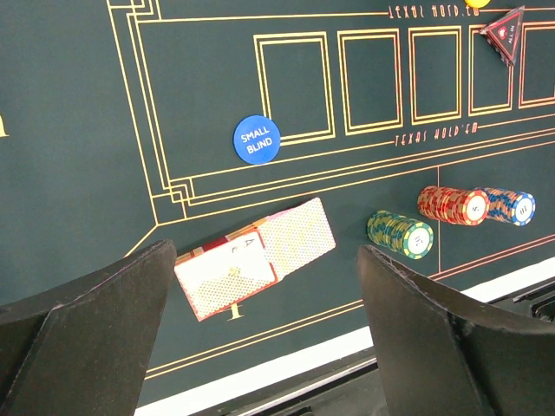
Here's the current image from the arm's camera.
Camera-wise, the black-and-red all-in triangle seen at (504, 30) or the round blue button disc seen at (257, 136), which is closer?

round blue button disc

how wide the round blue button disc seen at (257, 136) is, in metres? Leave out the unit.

0.048

